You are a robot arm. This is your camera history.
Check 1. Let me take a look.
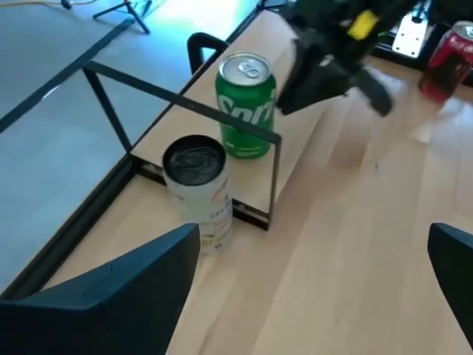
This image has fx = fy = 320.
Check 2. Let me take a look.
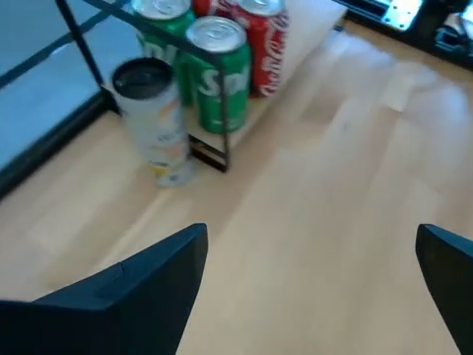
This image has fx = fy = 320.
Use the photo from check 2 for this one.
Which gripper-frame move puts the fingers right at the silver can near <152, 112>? 127 millimetres to the left; 16 millimetres up; 195 millimetres forward
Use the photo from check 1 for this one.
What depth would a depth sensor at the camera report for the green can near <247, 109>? roughly 326 millimetres
